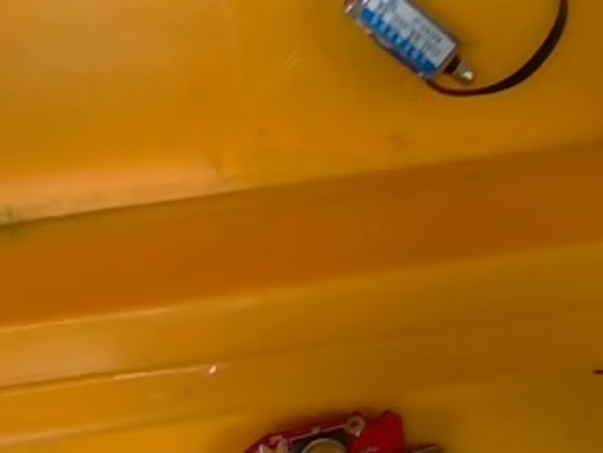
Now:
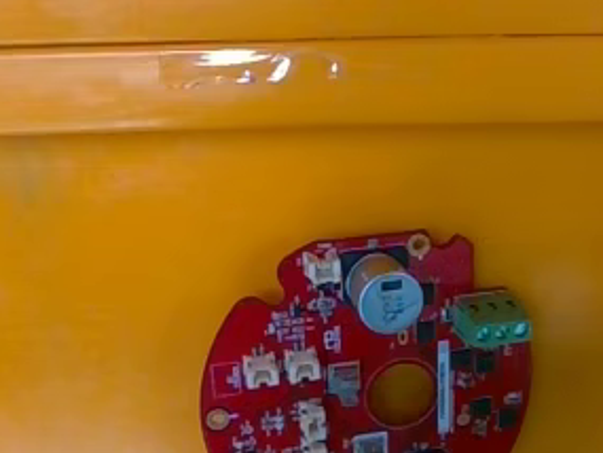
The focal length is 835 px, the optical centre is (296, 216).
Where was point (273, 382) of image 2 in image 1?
out of view
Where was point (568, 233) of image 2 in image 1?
[480, 395]
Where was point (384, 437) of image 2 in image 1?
out of view
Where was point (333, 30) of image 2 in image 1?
[244, 346]
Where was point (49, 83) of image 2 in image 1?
[35, 406]
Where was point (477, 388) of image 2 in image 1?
out of view
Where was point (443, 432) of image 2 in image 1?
out of view
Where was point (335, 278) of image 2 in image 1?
out of view
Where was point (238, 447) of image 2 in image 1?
out of view
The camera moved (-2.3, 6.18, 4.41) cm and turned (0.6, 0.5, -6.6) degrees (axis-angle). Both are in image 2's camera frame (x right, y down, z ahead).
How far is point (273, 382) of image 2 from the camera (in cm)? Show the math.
Match in image 1: out of view, so can't triangulate
Depth by eye ≈ 21.5 cm
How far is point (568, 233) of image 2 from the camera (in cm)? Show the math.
Match in image 1: (480, 395)
Lens distortion: small
With the camera's turn undone = (480, 395) rotated by (-0.6, -0.5, 6.6) degrees = (451, 423)
Disparity in y = 423 − 233 = 190 px
Pixels from centre = 423 − 216 = 207 px
Depth = (focal length × move down − pixels from centre × move ahead) / disparity = (835 × 6.18 − 207 × 4.41) / 190 = (5160.3 − 912.87) / 190 = 4247.43 / 190 = 22.4 cm
